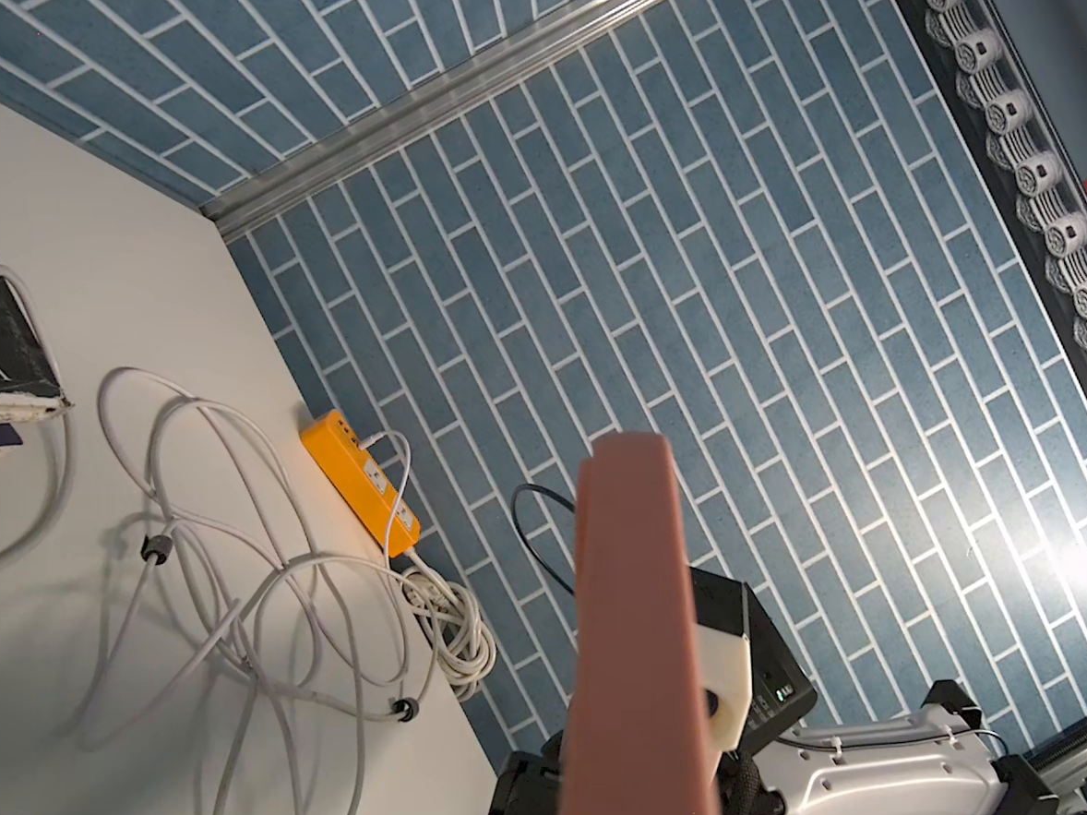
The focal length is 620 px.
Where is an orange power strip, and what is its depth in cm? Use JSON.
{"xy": [328, 438], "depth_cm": 59.6}
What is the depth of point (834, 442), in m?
0.720
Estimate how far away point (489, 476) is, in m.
0.708
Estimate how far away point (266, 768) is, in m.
0.364
